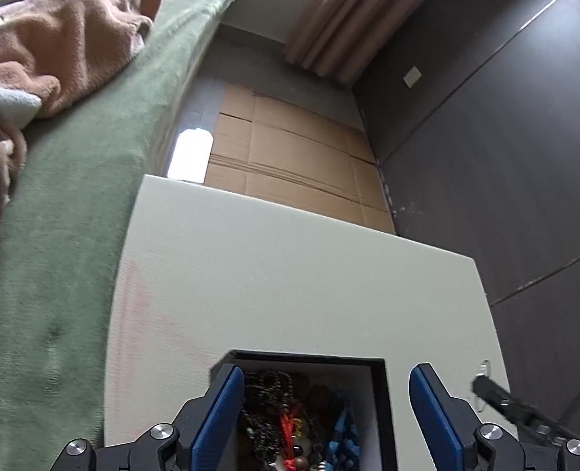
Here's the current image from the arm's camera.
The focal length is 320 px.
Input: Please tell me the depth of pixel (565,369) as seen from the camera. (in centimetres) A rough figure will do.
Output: about 44cm
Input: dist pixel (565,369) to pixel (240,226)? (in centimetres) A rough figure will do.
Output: about 71cm
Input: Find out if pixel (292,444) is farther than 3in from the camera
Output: yes
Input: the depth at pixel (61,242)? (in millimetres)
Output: about 190mm
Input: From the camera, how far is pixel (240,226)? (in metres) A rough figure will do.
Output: about 0.27m
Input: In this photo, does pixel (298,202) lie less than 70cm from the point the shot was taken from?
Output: no
